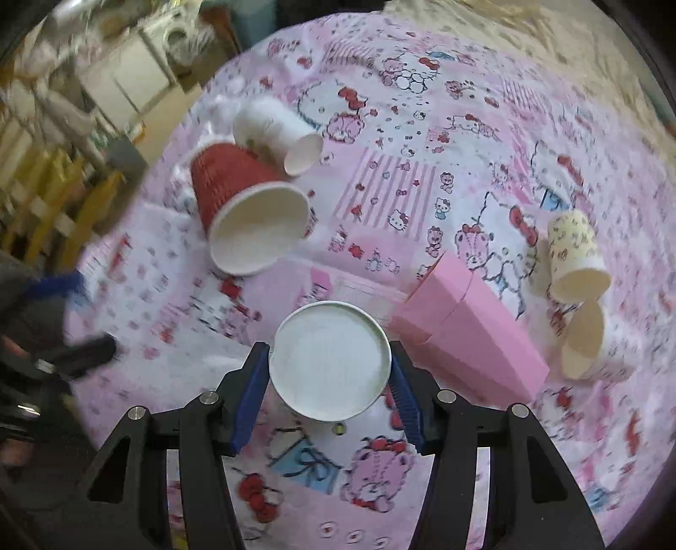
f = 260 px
[request] Quick check: how far is the spot at pixel (222, 286) from the pink box near (469, 343)?
a. 115 mm
b. 202 mm
c. 66 mm
[reply] b. 202 mm
[request] What distance is the pink box near (469, 343) from the camera at?
a. 136 mm
b. 79 mm
[reply] a. 136 mm
[request] Which sits closer to the camera, the spot at pixel (403, 209) or the spot at pixel (186, 81), in this frame?
a. the spot at pixel (186, 81)
b. the spot at pixel (403, 209)
[reply] b. the spot at pixel (403, 209)
[request] is the spot at pixel (303, 457) more distant from the lens than the spot at pixel (222, 286)
a. Yes
b. No
[reply] b. No
[request] In the actual world, the spot at pixel (186, 81) is how far from the spot at pixel (396, 243)?
a. 2221 mm
b. 1046 mm
[reply] b. 1046 mm
[request] Give the depth of the spot at pixel (475, 182) relative to the camera.
a. 230 mm
b. 1281 mm
c. 723 mm
d. 408 mm
[reply] a. 230 mm
